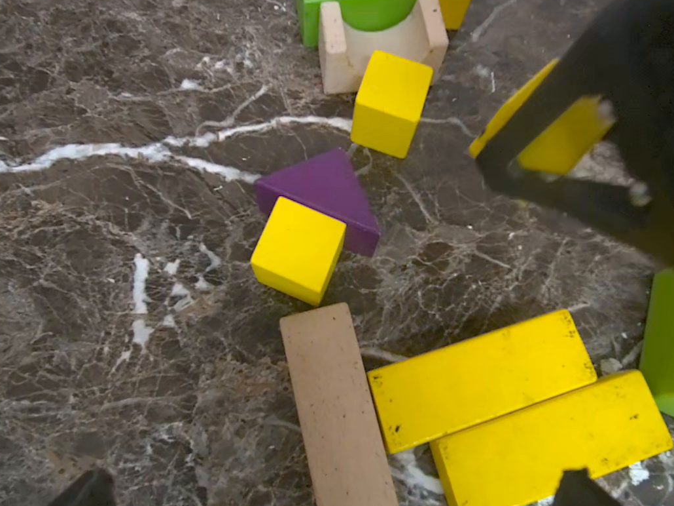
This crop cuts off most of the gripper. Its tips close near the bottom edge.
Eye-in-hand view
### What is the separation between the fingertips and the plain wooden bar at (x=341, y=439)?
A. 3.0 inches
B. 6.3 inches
A

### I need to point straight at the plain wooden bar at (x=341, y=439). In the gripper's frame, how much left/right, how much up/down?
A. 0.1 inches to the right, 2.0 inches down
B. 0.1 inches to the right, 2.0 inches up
A

